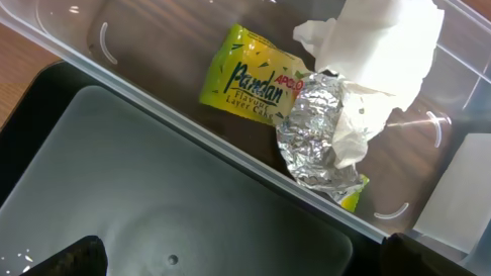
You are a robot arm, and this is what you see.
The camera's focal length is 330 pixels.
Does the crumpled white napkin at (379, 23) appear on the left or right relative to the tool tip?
Right
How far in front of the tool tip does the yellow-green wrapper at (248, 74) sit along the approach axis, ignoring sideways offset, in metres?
~0.146 metres
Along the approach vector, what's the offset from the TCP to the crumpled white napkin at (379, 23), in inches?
~4.8 inches
